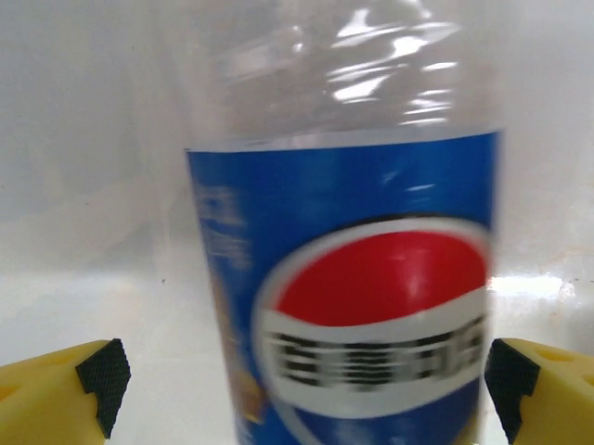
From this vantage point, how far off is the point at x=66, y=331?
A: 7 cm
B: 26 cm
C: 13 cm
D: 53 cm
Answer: C
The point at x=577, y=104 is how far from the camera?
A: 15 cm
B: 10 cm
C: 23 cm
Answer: B
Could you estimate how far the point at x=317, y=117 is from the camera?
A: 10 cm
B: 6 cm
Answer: A
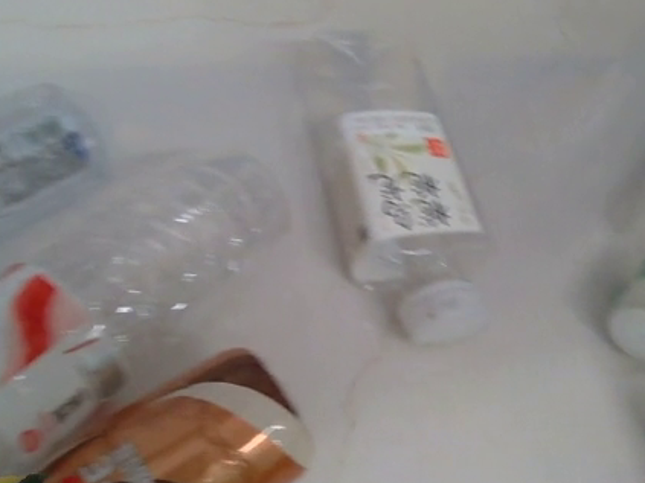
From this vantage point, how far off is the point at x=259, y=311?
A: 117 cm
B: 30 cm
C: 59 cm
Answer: B
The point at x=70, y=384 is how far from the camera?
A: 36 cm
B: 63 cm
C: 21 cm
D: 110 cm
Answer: C
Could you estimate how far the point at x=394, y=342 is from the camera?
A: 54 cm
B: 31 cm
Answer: B
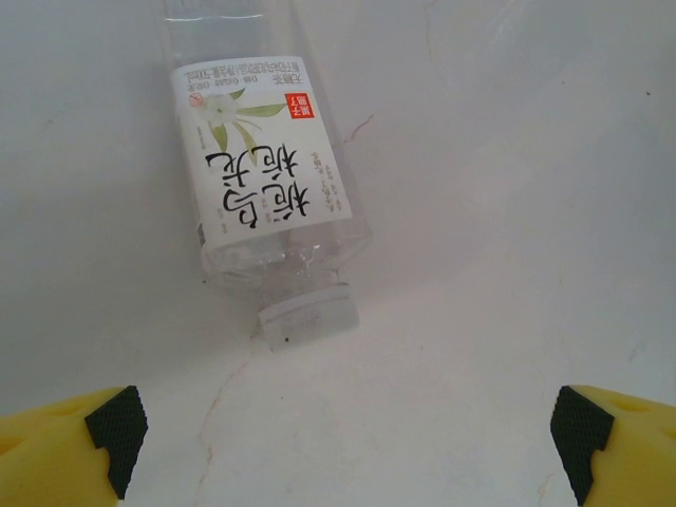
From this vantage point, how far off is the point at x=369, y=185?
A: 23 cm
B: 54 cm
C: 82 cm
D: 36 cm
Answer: A
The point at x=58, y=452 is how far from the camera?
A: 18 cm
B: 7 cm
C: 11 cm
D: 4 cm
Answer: B
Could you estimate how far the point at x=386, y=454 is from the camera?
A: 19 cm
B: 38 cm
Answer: A
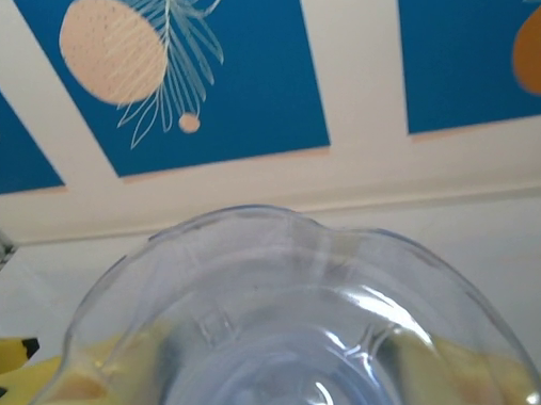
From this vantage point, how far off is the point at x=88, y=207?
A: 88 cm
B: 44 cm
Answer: A
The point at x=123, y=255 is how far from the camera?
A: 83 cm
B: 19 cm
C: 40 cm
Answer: A
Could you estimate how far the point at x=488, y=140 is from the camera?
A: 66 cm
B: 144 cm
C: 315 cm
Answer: A
